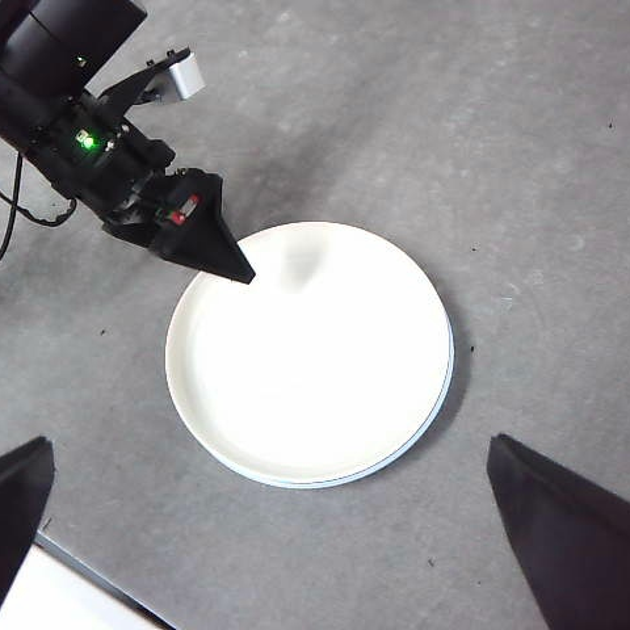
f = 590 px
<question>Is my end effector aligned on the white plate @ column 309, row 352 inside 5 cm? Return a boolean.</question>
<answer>false</answer>
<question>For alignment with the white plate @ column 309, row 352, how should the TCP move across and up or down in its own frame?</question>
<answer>right 3 cm and down 12 cm</answer>
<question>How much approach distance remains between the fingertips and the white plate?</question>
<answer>approximately 30 cm</answer>
